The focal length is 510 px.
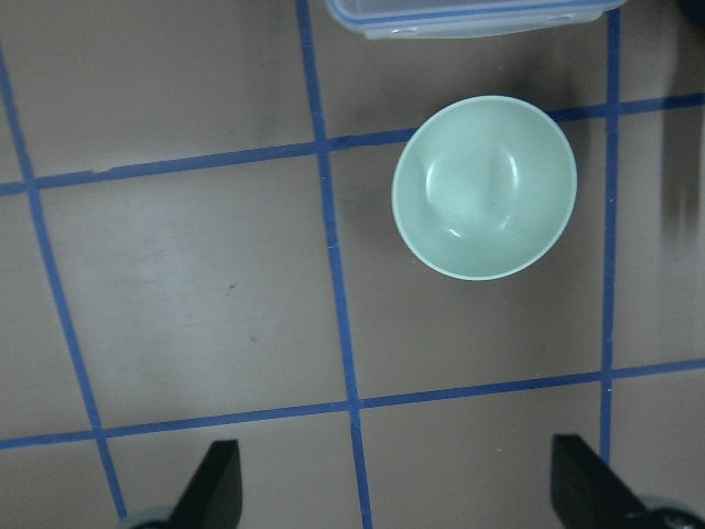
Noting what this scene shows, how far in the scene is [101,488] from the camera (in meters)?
0.505

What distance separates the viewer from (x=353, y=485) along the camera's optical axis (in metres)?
0.505

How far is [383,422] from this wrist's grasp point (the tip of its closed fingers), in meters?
0.340

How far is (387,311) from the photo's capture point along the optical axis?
0.459 metres

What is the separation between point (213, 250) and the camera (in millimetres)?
443

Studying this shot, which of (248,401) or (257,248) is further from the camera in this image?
(248,401)

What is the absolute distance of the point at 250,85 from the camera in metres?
0.408

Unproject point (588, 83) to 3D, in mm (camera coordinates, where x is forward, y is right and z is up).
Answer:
(411, 188, 146)

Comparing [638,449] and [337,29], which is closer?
[337,29]

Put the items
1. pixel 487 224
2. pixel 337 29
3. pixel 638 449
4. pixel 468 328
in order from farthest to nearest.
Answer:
1. pixel 638 449
2. pixel 468 328
3. pixel 487 224
4. pixel 337 29

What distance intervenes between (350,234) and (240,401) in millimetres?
190

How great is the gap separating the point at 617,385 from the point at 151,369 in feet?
1.421

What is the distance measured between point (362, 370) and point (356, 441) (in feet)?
0.244

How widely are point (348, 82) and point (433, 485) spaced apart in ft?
1.264

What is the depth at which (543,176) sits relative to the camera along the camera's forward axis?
0.403 m

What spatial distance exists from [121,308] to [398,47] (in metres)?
0.324

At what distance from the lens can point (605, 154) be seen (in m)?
0.425

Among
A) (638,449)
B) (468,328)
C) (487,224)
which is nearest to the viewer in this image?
(487,224)

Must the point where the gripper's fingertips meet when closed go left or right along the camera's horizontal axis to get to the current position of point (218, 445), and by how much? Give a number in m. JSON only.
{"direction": "left", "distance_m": 0.049}

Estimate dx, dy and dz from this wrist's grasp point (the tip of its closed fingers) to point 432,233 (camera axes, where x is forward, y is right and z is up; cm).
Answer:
(26.0, 5.2, 8.3)

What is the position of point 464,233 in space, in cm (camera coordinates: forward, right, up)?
(43.3, 9.2, 2.7)

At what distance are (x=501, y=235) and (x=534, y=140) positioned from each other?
0.080 metres

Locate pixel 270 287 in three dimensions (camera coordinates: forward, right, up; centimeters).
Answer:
(45.2, -7.4, -2.0)

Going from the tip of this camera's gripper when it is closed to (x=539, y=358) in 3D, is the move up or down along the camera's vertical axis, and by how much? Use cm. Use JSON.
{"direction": "down", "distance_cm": 2.9}

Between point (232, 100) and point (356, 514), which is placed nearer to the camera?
point (232, 100)

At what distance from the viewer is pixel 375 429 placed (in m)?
0.489

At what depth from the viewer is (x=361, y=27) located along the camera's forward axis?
330mm
